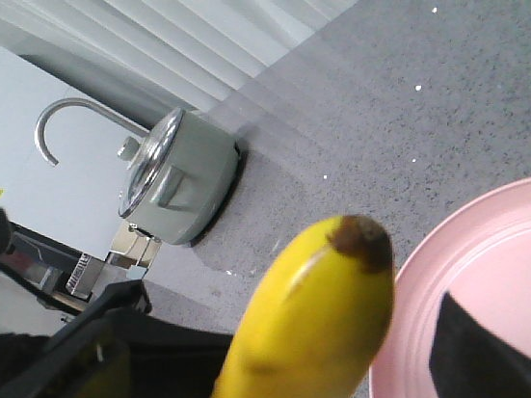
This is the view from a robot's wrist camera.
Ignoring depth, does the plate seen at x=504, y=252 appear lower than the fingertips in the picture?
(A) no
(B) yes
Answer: A
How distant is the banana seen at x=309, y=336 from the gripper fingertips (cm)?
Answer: 0.9 centimeters.
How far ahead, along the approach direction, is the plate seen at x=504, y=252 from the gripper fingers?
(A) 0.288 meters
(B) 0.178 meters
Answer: B
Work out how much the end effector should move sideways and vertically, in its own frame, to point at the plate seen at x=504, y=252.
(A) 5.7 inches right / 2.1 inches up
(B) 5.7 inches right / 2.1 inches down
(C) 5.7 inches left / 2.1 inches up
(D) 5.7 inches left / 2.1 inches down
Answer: B
